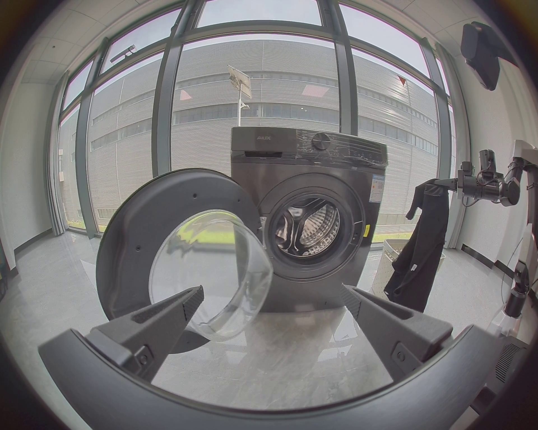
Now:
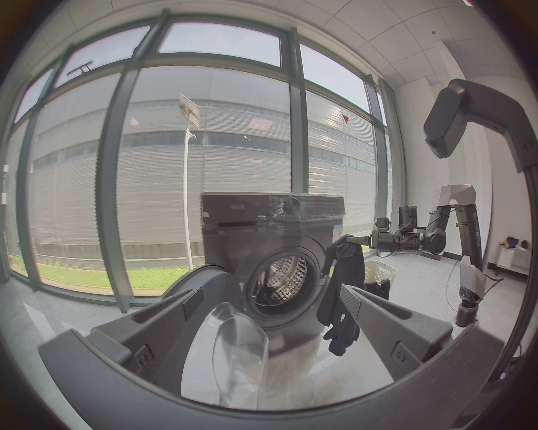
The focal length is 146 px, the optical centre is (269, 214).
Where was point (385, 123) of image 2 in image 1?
[447, 92]
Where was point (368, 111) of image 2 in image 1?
[428, 76]
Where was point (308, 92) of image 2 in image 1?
[356, 52]
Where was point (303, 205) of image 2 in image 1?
[335, 143]
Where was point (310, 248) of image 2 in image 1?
[342, 194]
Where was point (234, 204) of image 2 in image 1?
[261, 136]
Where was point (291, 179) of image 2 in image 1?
hidden
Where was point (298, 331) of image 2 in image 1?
[319, 292]
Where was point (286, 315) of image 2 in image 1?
[308, 267]
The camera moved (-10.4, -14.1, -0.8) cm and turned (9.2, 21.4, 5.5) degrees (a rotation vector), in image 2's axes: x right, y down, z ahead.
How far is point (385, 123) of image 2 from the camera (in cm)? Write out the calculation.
In image 1: (447, 92)
Lens distortion: too large to triangulate
Estimated depth: about 170.7 cm
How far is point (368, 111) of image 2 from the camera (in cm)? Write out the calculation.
In image 1: (428, 76)
Lens distortion: too large to triangulate
Estimated depth: about 163.7 cm
